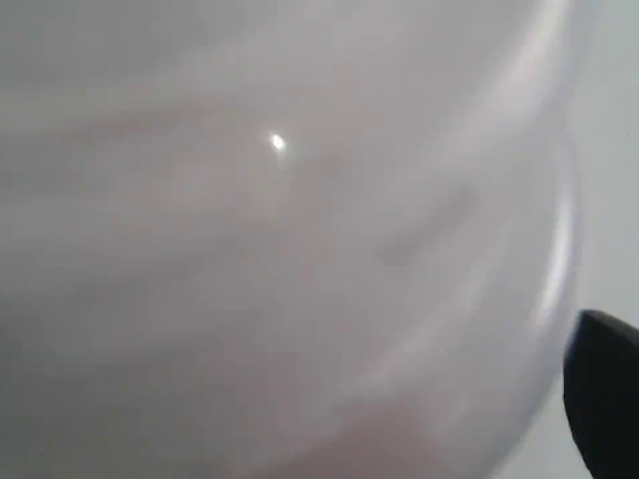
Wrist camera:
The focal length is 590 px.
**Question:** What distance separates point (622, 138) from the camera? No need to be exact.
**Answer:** Around 24 cm.

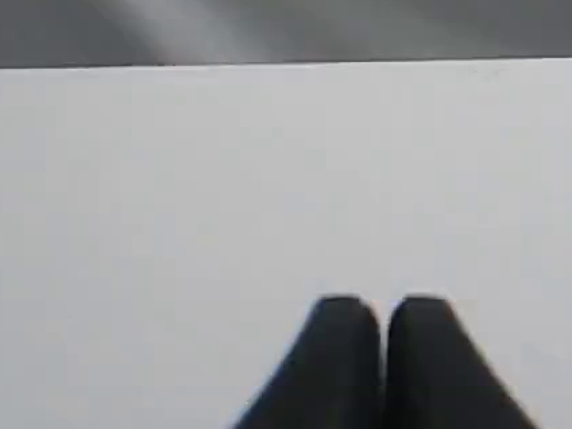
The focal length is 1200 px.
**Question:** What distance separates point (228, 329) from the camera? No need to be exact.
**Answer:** Around 47 cm.

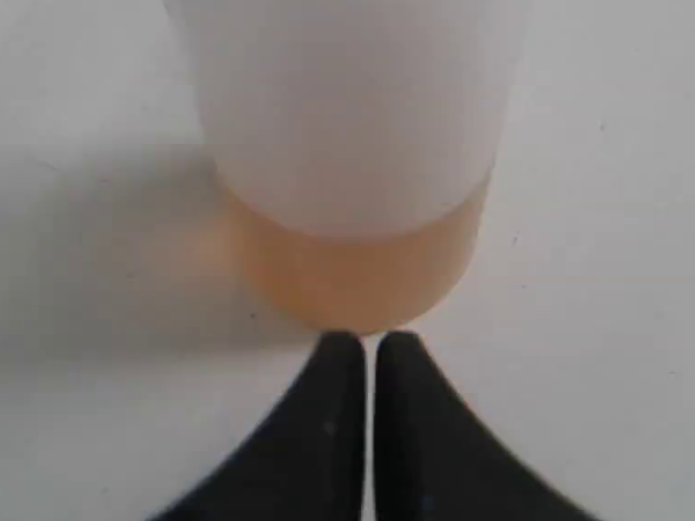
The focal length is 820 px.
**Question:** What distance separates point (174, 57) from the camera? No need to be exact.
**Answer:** Around 27 cm.

